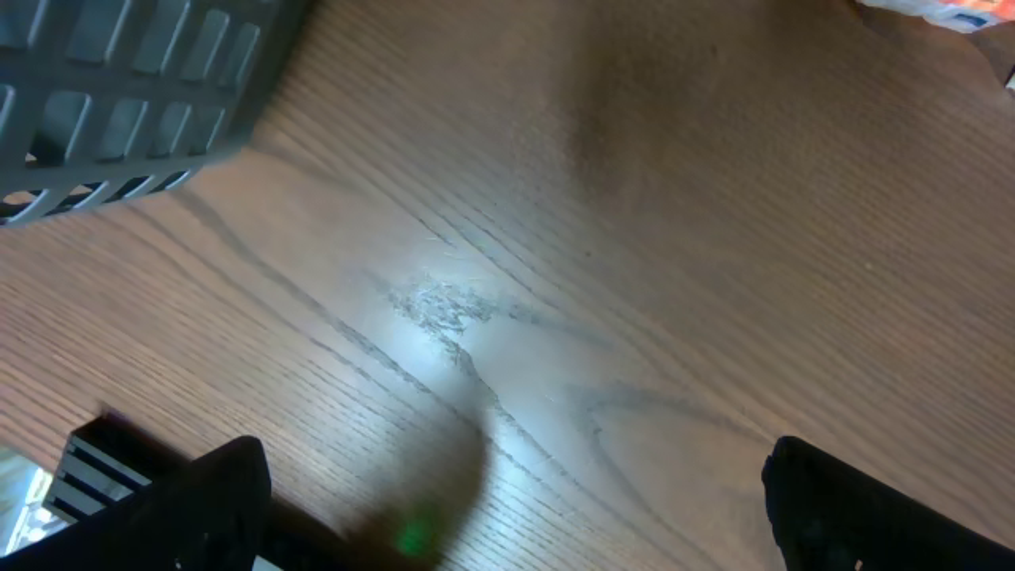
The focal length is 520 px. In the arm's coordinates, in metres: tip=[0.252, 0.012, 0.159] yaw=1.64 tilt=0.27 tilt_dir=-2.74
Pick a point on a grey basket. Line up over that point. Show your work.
Grey basket: at (138, 78)
Where the gripper would land: (540, 287)
Offset right in the picture ≈ -0.122 m
Offset up in the picture ≈ 0.084 m
Picture right, in the arm's axes = (cos(yaw), sin(yaw)) = (cos(1.64), sin(1.64)) = (-0.069, 0.998)
Picture up, in the arm's axes = (-sin(yaw), cos(yaw)) = (-0.998, -0.069)
Move = offset right * picture right + offset up * picture up = -0.122 * (-0.069, 0.998) + 0.084 * (-0.998, -0.069) = (-0.075, -0.128) m
Target = tip + move = (0.252, 0.012) + (-0.075, -0.128) = (0.177, -0.116) m
Length of the move = sqrt((-0.075)^2 + (-0.128)^2) = 0.148 m
Lined up before moving (within 0.02 m)? 0.148 >= 0.02, so no
